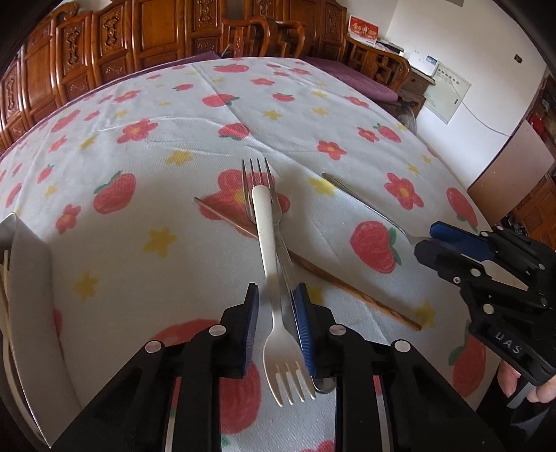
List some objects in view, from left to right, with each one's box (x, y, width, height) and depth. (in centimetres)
- metal fork: [242, 159, 73, 247], 11.1 cm
- purple seat cushion: [305, 57, 93, 45], 72.7 cm

